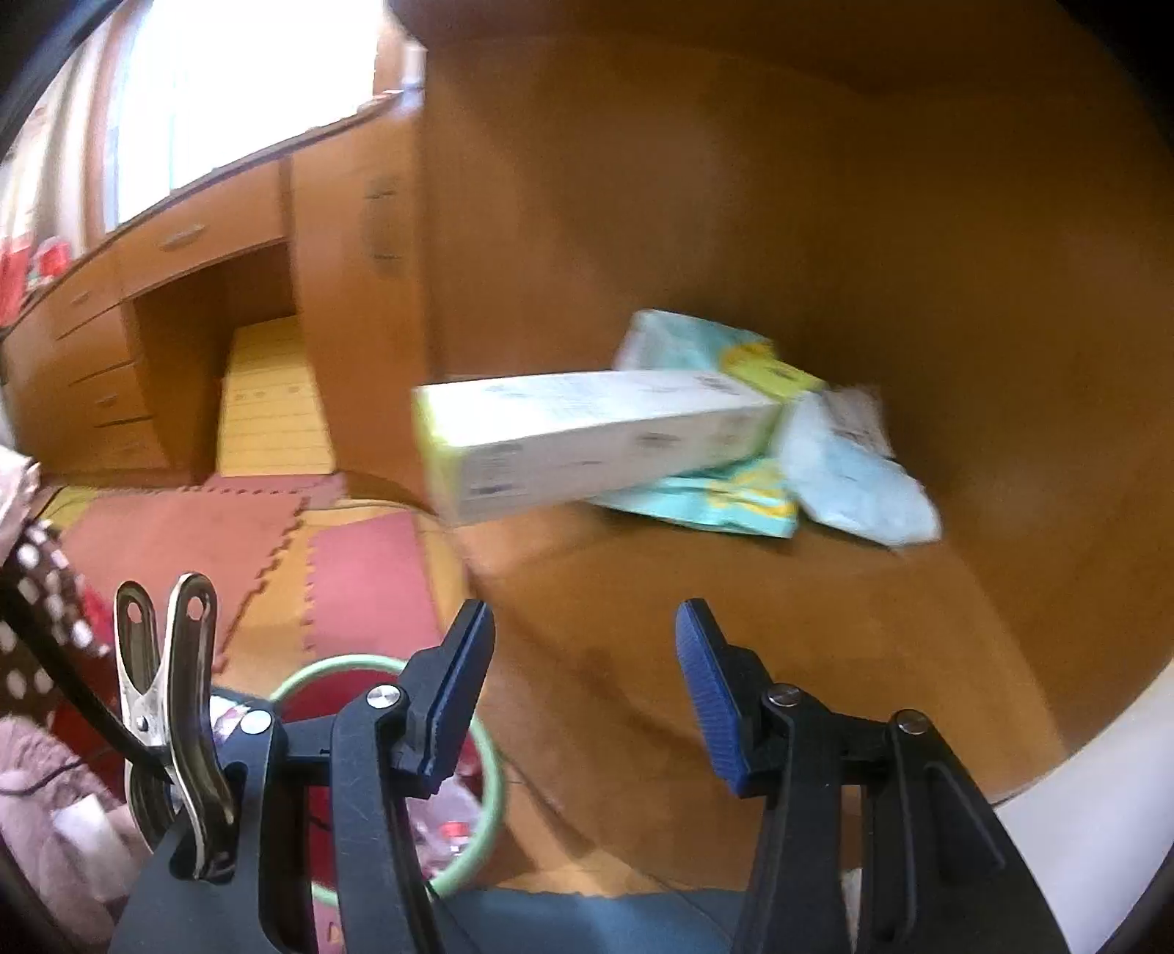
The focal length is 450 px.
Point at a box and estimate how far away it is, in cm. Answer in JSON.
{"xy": [507, 445], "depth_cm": 16.0}
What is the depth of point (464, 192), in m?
0.306
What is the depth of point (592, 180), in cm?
30.4
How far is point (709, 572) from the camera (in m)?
0.217
